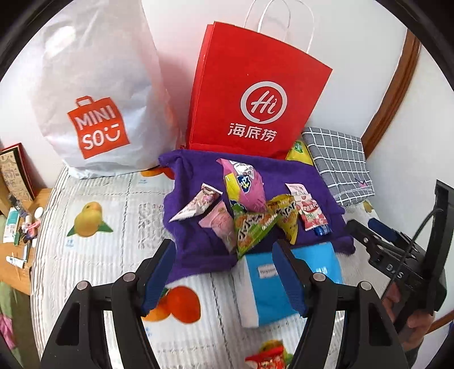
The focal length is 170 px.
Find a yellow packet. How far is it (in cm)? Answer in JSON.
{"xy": [287, 218], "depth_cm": 26.5}
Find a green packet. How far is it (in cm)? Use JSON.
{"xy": [252, 227], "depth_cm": 21.3}
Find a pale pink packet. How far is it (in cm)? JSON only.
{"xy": [221, 224], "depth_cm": 24.2}
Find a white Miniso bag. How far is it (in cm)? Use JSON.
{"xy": [96, 99], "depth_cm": 15.3}
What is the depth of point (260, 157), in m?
0.353
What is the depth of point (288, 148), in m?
0.355
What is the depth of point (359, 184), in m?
0.433
